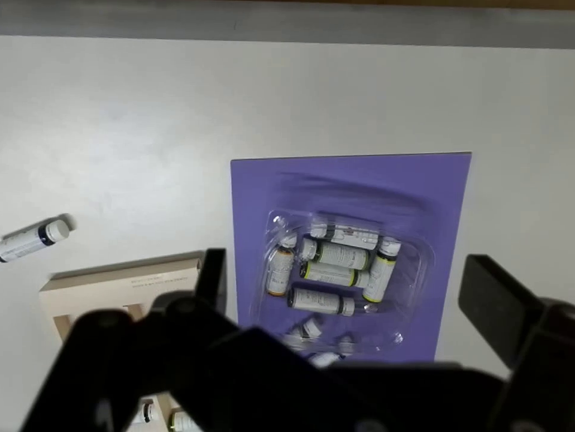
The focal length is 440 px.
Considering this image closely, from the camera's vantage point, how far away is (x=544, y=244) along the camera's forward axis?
1.798ft

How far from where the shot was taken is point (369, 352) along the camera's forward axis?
0.578 metres

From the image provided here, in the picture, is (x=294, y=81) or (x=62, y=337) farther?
(x=62, y=337)

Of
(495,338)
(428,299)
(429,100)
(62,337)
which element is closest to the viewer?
(495,338)

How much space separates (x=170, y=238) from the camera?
490 millimetres

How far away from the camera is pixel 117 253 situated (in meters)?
0.491

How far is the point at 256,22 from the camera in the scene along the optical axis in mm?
413

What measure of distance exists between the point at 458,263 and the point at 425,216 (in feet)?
0.273

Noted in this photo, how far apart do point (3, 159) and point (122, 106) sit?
0.137 m

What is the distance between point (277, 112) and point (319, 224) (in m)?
0.127

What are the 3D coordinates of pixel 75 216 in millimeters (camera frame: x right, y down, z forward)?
(-231, 0, 467)

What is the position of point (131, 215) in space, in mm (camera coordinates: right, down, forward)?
(-171, -1, 473)

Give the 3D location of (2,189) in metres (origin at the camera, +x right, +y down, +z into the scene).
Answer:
(-0.300, -0.028, 0.447)

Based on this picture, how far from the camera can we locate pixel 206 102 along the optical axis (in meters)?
0.434

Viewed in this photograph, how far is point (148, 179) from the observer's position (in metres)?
0.459

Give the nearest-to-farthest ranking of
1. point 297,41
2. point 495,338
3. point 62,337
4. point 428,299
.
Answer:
point 495,338 → point 297,41 → point 62,337 → point 428,299

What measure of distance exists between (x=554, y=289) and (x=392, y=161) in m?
0.288

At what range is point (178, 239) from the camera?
491mm

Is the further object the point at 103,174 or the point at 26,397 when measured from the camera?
the point at 26,397

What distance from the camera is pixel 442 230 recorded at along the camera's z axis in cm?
52.2

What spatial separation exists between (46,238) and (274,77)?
292 mm

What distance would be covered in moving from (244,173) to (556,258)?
39.8 centimetres

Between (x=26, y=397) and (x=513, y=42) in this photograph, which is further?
(x=26, y=397)
